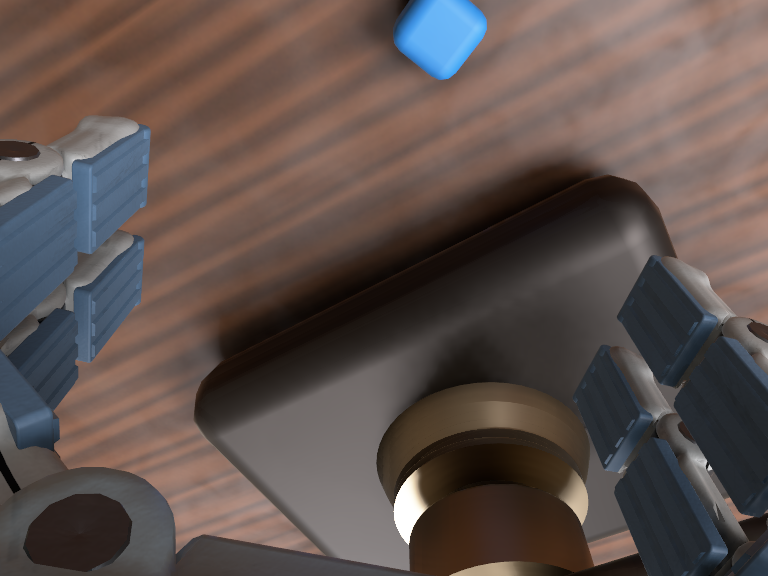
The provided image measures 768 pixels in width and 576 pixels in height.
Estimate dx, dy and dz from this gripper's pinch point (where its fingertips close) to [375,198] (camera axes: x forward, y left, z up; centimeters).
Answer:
(10.0, 0.4, 3.5)

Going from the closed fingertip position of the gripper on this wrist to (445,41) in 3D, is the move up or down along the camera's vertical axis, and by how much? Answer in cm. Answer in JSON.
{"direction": "up", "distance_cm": 7.9}

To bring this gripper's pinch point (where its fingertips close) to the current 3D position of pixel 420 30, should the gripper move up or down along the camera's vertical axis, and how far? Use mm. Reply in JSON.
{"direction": "up", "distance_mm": 81}

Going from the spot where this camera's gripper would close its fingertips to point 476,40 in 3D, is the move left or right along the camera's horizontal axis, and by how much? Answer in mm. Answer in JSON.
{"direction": "right", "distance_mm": 30}

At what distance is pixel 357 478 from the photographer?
10.73 inches

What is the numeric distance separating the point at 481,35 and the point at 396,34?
28mm

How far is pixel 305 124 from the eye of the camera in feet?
0.76

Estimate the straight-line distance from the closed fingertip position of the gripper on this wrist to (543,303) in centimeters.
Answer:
9.4

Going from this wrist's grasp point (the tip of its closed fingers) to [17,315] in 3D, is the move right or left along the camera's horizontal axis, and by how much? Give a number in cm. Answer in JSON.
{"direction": "left", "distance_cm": 5.8}

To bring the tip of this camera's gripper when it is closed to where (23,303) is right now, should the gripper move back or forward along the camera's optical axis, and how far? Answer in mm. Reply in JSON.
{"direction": "back", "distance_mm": 56}

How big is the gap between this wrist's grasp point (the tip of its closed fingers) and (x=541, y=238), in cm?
9.0

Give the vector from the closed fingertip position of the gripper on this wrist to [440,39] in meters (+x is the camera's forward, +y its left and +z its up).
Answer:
(0.045, -0.018, 0.079)

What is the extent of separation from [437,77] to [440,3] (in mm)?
23

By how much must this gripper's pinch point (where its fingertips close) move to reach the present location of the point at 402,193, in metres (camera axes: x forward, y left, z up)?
(0.098, -0.007, 0.037)

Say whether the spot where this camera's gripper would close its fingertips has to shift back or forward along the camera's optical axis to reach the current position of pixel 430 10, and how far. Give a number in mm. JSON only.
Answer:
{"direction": "forward", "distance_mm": 40}

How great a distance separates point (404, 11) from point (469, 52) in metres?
0.03

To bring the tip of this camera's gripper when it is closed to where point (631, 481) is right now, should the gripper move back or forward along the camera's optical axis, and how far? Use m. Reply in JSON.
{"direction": "back", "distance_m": 0.018}

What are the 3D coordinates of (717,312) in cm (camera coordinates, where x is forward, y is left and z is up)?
(12.2, -6.9, -0.5)

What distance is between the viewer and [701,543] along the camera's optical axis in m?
0.11

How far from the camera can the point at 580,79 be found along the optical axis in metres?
0.22
